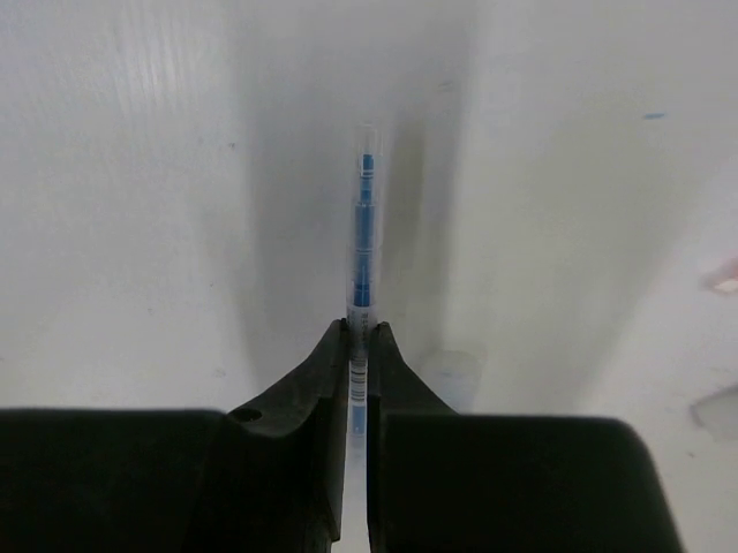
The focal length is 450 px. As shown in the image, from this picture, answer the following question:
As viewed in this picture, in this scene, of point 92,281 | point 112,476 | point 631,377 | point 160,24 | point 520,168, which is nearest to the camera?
point 112,476

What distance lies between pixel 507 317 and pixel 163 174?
0.405 feet

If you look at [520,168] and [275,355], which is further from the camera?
[275,355]

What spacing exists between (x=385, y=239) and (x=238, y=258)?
0.049 meters

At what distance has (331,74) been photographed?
11.5cm

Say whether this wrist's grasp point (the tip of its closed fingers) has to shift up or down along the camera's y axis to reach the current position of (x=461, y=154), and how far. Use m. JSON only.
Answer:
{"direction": "up", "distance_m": 0.053}

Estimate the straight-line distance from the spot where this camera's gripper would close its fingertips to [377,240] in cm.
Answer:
3.0

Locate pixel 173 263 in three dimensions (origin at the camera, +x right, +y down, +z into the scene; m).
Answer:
(-0.069, -0.003, 0.151)

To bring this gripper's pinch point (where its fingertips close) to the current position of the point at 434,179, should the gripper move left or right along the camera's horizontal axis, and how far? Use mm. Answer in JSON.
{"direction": "right", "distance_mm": 22}

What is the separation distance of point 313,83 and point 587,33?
6.9cm

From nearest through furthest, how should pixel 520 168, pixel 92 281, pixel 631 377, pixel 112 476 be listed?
pixel 112 476 < pixel 520 168 < pixel 92 281 < pixel 631 377

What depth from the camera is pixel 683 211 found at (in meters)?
0.138

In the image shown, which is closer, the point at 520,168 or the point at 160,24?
the point at 160,24

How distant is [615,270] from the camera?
0.151 m

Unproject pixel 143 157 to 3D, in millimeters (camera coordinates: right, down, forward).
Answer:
(-68, -33, 129)

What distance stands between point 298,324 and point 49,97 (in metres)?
0.100

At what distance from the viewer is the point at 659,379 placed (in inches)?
7.25

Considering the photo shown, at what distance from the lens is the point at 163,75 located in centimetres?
11.6

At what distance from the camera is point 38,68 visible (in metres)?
0.115

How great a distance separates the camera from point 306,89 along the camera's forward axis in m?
0.117

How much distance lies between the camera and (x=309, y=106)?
0.120 m

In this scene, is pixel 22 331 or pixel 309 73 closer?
pixel 309 73

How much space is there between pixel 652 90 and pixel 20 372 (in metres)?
0.247

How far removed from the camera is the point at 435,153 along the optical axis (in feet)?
0.419

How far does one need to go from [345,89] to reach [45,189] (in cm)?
9.7

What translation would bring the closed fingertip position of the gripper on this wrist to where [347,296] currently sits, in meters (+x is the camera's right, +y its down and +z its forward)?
(-0.005, -0.011, 0.010)

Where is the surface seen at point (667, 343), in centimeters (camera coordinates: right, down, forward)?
(11.0, 2.7, 17.2)
